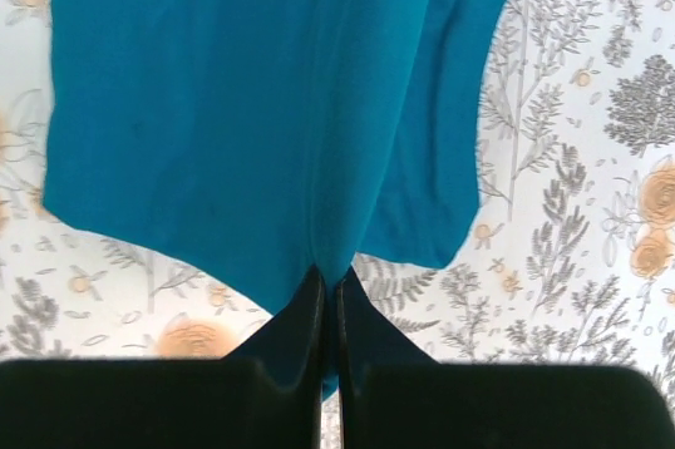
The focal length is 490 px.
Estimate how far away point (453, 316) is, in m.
0.313
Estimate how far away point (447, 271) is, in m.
0.305
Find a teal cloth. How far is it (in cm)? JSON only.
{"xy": [267, 68], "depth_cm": 25.2}
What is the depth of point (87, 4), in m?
0.237
